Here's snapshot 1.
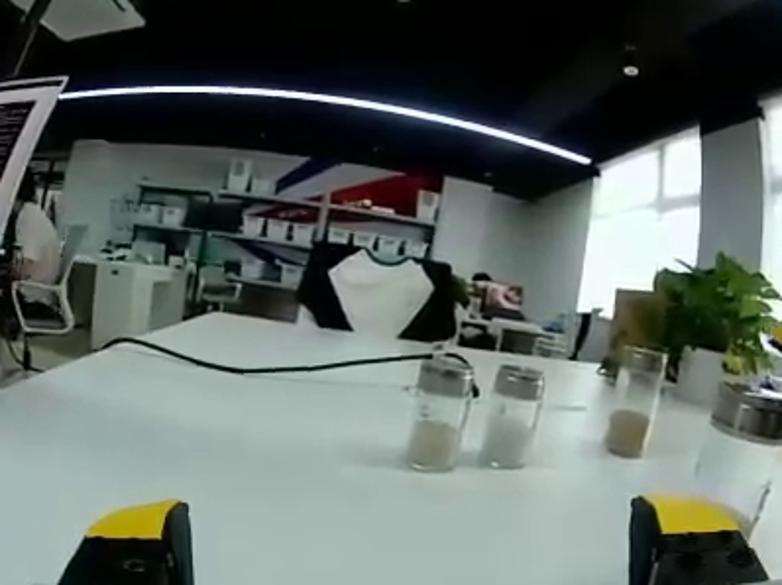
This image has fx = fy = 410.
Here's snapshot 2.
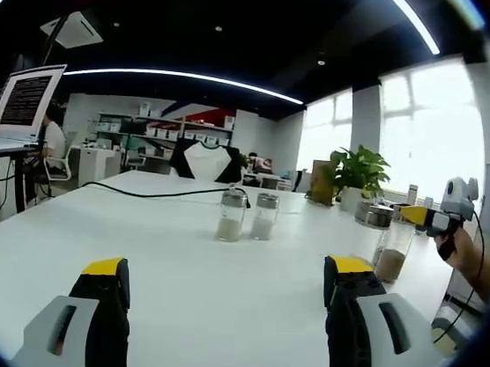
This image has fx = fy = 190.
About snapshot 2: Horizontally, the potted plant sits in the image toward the right.
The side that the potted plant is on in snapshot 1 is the right.
